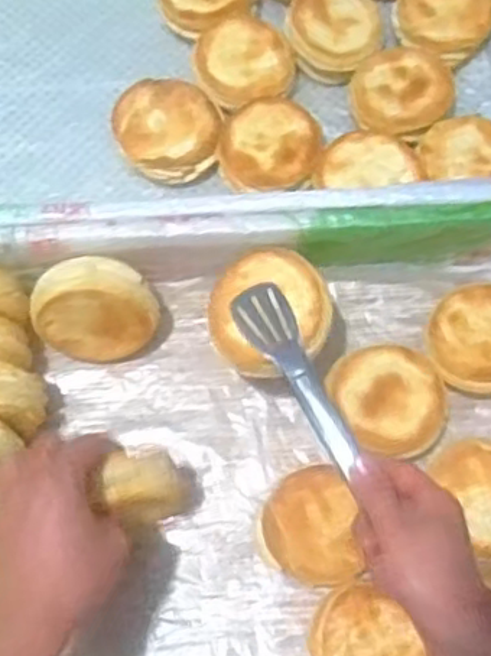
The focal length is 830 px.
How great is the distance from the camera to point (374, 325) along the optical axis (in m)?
0.768

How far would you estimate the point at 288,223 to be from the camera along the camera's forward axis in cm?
67.7

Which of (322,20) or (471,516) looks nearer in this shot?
(471,516)

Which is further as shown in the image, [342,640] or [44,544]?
[342,640]

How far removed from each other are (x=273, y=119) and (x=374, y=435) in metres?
0.316

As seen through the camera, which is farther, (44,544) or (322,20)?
(322,20)

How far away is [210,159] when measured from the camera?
2.634 feet

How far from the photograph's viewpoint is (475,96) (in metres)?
0.858

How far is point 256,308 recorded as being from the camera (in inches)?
25.77

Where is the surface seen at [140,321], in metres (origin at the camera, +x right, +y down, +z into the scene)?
(-0.089, -0.006, 0.716)

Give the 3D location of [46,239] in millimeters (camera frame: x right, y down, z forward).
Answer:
(-162, -73, 682)

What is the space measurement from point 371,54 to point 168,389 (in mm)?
388

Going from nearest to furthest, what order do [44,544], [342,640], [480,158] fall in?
[44,544]
[342,640]
[480,158]

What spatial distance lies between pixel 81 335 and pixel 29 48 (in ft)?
1.166

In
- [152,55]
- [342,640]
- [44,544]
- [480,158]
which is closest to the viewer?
[44,544]

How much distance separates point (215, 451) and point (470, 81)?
1.556ft

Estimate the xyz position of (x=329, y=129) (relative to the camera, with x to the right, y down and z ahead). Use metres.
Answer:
(0.087, -0.203, 0.847)

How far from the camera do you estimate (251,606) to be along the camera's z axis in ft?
2.294

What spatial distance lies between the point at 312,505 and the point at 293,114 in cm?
36.3

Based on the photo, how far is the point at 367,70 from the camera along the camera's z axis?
819 mm

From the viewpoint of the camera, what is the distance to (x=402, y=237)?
0.703 metres

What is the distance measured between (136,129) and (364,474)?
40.3cm

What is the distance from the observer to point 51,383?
75.1 cm
